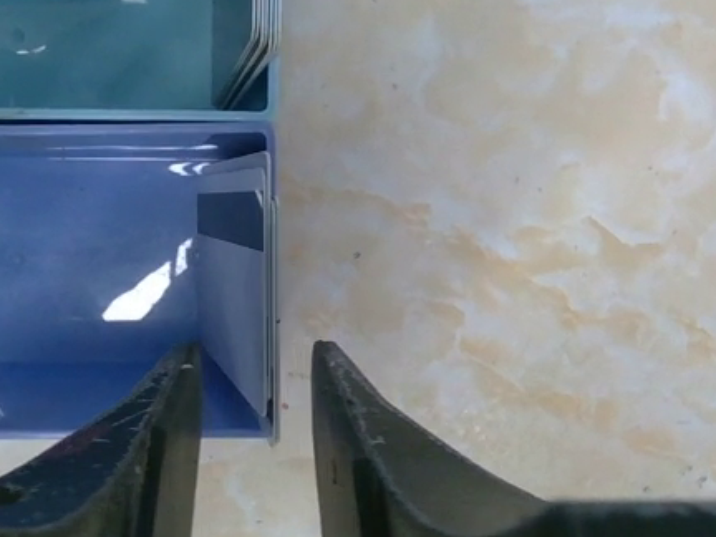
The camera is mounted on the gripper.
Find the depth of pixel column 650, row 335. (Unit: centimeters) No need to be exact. Close to 26 cm.
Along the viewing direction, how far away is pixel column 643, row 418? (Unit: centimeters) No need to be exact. About 26 cm from the camera.
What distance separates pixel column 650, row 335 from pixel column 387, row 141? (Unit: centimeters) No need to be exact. About 11 cm apart.
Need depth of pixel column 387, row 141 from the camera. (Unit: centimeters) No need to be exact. I'd estimate 24 cm.
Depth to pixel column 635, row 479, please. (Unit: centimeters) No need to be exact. It's 26 cm away.
